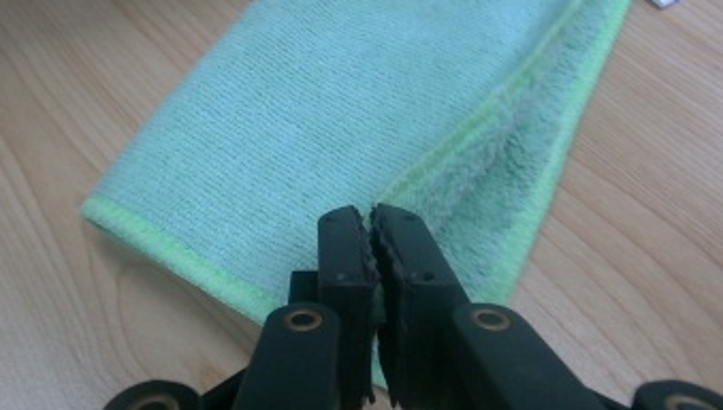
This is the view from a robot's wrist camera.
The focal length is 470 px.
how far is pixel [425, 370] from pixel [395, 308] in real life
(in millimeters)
11 millimeters
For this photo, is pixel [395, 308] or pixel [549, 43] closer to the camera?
pixel [395, 308]
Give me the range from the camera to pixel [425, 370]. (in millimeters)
77 millimeters
